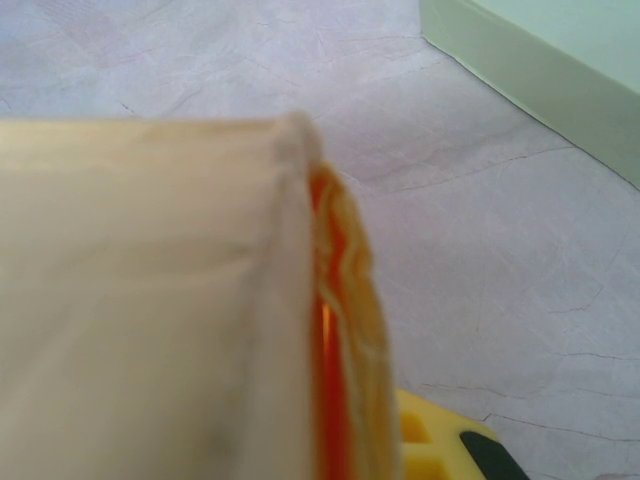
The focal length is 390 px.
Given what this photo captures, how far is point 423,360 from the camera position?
0.159 meters

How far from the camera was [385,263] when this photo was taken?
0.181 m

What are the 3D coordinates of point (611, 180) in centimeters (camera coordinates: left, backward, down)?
(-12.3, -16.2, -2.5)

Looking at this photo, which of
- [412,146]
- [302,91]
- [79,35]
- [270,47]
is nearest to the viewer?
[412,146]

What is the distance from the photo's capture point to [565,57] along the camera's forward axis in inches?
5.80

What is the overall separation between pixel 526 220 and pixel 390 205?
0.196ft

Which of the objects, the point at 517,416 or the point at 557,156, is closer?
the point at 517,416

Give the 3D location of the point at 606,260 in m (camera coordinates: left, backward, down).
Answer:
(-0.113, -0.151, 0.007)

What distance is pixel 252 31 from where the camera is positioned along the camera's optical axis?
28.5 cm

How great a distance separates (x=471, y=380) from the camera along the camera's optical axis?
150mm

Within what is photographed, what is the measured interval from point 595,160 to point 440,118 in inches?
2.82

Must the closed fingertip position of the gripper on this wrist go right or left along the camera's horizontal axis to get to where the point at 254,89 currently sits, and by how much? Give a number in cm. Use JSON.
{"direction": "left", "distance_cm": 4.2}

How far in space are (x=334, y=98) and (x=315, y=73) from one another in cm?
2.7

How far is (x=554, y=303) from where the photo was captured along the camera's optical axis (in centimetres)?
15.1

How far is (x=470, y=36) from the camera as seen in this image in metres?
0.188

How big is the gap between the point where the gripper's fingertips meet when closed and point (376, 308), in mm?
84

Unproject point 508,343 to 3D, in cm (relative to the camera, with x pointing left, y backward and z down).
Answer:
(-7.5, -15.1, 4.0)

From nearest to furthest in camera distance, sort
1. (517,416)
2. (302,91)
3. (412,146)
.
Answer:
(517,416)
(412,146)
(302,91)

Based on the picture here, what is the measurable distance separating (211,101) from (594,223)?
9.16 inches

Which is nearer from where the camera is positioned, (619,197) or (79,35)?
(619,197)

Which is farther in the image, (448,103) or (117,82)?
(117,82)

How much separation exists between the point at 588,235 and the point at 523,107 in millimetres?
69

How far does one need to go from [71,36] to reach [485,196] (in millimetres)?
413

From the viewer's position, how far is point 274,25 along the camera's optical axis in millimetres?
279

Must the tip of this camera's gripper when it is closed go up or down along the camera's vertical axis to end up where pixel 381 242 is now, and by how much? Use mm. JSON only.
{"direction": "up", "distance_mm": 35}

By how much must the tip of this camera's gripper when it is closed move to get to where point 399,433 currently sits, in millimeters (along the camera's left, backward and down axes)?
(-14, 21, 0)

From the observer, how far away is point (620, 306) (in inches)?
5.66
